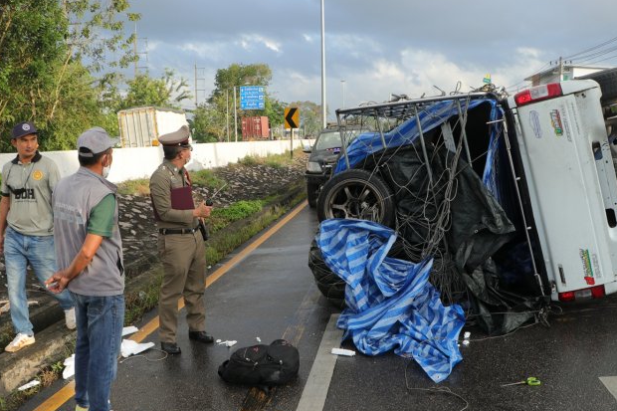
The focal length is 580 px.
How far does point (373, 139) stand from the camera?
6.55 meters

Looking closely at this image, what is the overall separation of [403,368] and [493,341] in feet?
3.06

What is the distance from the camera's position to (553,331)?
194 inches

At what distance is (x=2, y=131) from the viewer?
1836 centimetres

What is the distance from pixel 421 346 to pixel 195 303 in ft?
6.47

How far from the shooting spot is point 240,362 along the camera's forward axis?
416 cm

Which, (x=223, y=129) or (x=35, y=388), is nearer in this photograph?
(x=35, y=388)

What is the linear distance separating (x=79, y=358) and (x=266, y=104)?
7294cm

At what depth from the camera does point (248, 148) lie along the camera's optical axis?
29346 mm

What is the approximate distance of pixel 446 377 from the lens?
13.5 feet

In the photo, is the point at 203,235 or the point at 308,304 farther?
the point at 308,304

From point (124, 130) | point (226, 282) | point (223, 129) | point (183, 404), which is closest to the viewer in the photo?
point (183, 404)

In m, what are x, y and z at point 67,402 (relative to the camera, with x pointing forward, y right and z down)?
(4.05, -1.70, 1.39)

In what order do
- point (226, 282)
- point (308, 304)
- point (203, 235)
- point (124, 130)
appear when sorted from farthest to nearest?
point (124, 130)
point (226, 282)
point (308, 304)
point (203, 235)

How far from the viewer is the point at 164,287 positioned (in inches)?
192

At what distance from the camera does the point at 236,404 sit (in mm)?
3853

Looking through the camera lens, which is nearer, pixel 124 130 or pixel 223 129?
pixel 124 130

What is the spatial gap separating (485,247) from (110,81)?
2192cm

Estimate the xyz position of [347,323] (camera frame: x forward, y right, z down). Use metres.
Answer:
(4.91, 0.33, 1.00)

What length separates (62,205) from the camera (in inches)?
132

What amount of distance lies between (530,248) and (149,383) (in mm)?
3363

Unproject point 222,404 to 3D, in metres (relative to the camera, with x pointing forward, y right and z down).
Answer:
(3.86, -0.58, 1.33)

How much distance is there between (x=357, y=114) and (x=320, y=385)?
10.8 ft
